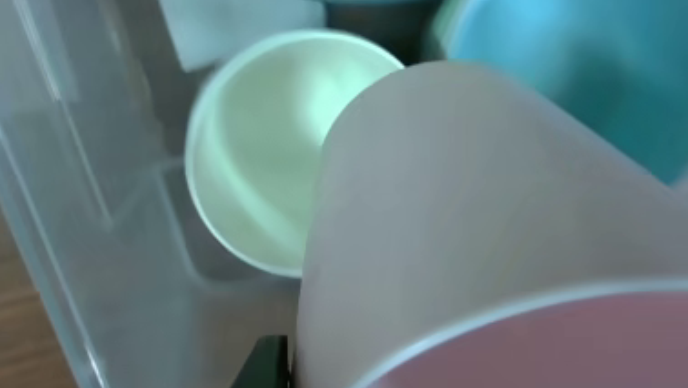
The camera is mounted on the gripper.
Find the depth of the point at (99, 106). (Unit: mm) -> 268 millimeters
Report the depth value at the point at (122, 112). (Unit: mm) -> 271 millimeters
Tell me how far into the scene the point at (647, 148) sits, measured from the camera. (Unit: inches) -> 10.7 inches
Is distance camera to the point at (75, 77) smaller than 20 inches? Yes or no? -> yes
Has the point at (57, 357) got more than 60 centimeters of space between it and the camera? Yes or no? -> no
